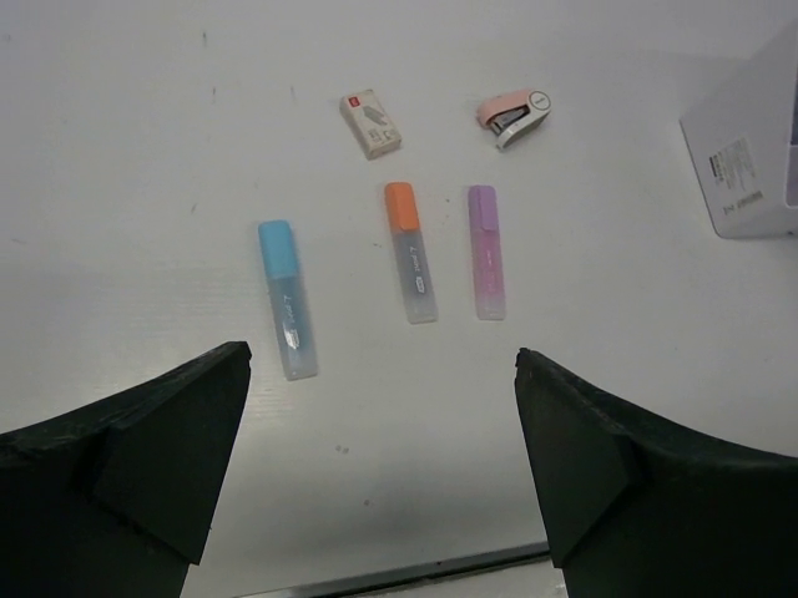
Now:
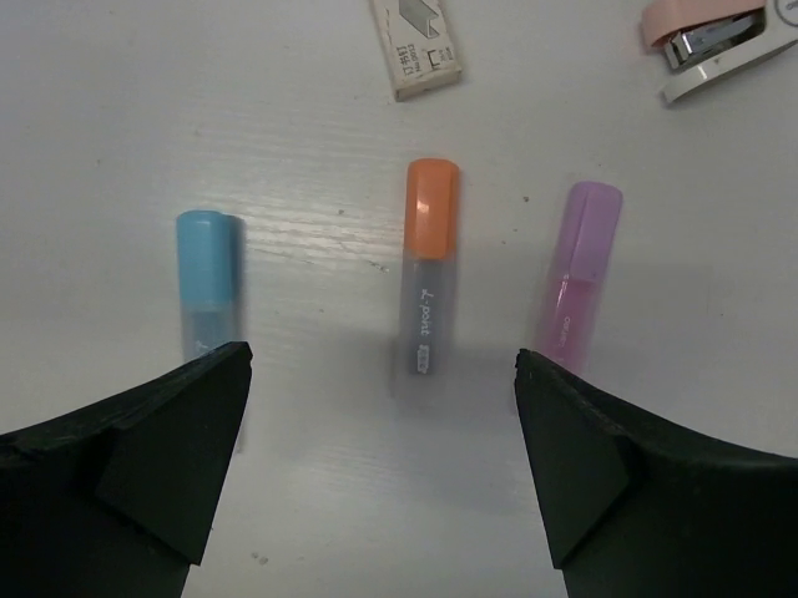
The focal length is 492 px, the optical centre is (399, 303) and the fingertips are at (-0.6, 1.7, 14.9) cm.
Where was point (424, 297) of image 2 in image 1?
[412, 250]
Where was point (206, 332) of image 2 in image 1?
[289, 288]
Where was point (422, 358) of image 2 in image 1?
[419, 284]
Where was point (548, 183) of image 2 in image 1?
[456, 192]
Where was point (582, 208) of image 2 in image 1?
[478, 197]
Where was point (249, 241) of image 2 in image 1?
[299, 238]
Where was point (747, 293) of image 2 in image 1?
[567, 232]
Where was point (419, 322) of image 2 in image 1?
[412, 264]
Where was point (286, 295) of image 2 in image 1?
[327, 267]
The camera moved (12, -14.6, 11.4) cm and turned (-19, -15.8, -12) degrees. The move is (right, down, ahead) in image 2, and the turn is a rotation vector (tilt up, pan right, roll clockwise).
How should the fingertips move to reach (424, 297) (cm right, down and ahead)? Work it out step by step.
Same point in image 1: (412, 250)
Lens distortion: small
Without the rotation = (412, 250) rotated by (19, 15.8, 12) degrees = (593, 85)
Disparity in y = 85 − 297 = -212 px
Pixels from centre = 85 − 303 = -218 px
Depth = (focal length × move down − pixels from centre × move ahead) / disparity = (492 × (-14.6) − (-218) × 11.4) / (-212) = (-7183.2 − (-2485.2)) / (-212) = -4698 / (-212) = 22.2 cm
Right of the camera = (x − centre x) × depth / focal length = (424 − 399) × 22.2 / 492 = 1.1 cm
Down from the camera = (y − centre y) × depth / focal length = (297 − 303) × 22.2 / 492 = -0.3 cm
From the fingertips = (right, down, depth) − fingertips = (1.1, -0.3, 22.2) − (-0.6, 1.7, 14.9) = (1.7, -2.0, 7.3) cm
Would the fingertips close on that exact spot? no
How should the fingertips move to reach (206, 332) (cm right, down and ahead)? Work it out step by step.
Same point in image 1: (289, 288)
Lens distortion: small
Without the rotation = (289, 288) rotated by (19, 15.8, 12) degrees = (448, 109)
Disparity in x = 448 − 206 = 242 px
Pixels from centre = 448 − 399 = 49 px
Depth = (focal length × move right − pixels from centre × move ahead) / disparity = (492 × 12 − 49 × 11.4) / 242 = (5904 − 558.6) / 242 = 5345.4 / 242 = 22.1 cm
Right of the camera = (x − centre x) × depth / focal length = (206 − 399) × 22.1 / 492 = -8.7 cm
Down from the camera = (y − centre y) × depth / focal length = (332 − 303) × 22.1 / 492 = 1.3 cm
From the fingertips = (right, down, depth) − fingertips = (-8.7, 1.3, 22.1) − (-0.6, 1.7, 14.9) = (-8.1, -0.4, 7.2) cm
Would the fingertips close on that exact spot? no
